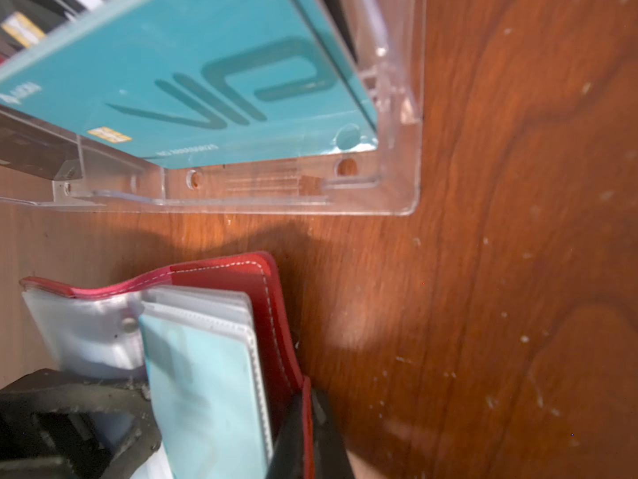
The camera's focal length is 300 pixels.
> Give me the range from the camera to pixel [16, 274].
20.6cm.
> Estimate the distance that separates pixel [209, 297] and the cards at [204, 393]. Not visible? Then just say "null".
3.0cm.
> Measure the straight-line distance from pixel [86, 215] to pixel [428, 119].
17.1cm.
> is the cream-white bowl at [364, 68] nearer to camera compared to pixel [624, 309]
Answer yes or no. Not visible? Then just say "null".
null
